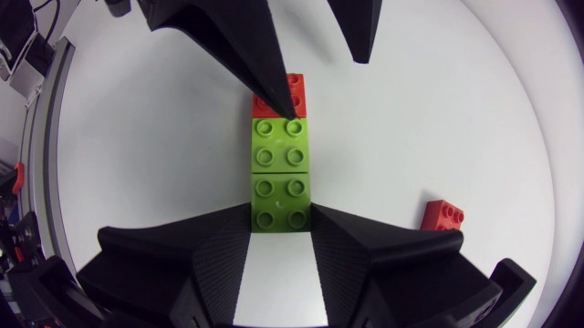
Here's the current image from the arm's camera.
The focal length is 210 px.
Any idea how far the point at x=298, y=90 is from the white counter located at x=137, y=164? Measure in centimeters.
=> About 13.2 centimeters, straight-line.
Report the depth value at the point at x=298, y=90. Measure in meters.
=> The camera is 0.119 meters from the point at x=298, y=90.
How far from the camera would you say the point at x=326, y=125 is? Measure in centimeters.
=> Somewhere near 14.8 centimeters.
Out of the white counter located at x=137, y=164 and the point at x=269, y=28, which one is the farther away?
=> The white counter located at x=137, y=164, by depth.
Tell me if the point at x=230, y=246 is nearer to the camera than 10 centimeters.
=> yes
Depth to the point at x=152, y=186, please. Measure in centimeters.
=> It's 12.9 centimeters away.
